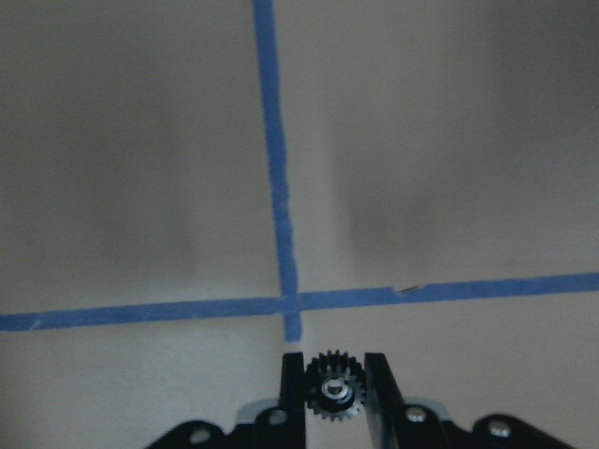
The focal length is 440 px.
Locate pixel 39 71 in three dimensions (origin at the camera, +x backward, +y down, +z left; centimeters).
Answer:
(-21.7, -7.7, 13.1)

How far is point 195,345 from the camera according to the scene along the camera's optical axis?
23.8 centimetres

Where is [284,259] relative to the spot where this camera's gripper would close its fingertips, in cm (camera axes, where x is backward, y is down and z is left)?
(-6.9, -3.9, 2.0)

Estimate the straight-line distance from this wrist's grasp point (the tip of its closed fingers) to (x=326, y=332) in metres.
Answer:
0.075

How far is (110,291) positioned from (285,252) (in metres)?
0.097

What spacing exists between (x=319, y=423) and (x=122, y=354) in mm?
167

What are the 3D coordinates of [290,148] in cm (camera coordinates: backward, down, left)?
(-22.0, -3.9, 0.6)

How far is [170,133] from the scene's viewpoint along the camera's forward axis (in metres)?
0.220

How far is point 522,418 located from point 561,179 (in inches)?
5.25

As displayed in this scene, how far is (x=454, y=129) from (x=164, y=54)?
14.8 cm

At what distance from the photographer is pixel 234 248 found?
0.229 meters

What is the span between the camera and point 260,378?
241mm

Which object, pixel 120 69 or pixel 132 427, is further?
pixel 132 427

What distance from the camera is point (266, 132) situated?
0.719ft

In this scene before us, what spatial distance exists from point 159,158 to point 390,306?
5.64 inches

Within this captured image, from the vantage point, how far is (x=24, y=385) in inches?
9.62

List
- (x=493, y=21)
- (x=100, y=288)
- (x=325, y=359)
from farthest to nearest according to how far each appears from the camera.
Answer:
(x=100, y=288) > (x=493, y=21) > (x=325, y=359)

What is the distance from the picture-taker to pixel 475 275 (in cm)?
22.9

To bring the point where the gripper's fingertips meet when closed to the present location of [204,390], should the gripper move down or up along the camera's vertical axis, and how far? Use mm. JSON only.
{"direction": "down", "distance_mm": 35}

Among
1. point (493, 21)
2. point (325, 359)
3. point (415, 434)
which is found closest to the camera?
point (415, 434)

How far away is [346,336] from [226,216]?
0.091 m

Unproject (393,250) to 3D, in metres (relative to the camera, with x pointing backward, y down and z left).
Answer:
(-0.227, 0.013, -0.048)

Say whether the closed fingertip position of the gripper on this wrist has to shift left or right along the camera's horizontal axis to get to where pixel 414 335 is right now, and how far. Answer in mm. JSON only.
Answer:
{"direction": "right", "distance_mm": 49}

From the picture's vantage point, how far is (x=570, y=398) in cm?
23.9

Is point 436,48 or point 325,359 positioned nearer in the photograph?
point 325,359

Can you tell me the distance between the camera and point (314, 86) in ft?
0.706
